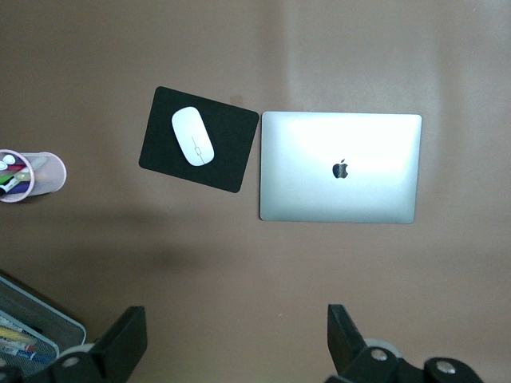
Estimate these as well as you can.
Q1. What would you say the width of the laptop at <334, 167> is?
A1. 8.2 inches

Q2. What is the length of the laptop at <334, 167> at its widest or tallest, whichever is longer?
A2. 11.9 inches

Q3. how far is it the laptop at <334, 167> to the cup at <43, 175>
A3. 21.5 inches

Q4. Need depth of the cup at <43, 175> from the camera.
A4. 22.4 inches

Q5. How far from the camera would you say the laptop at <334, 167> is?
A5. 23.5 inches

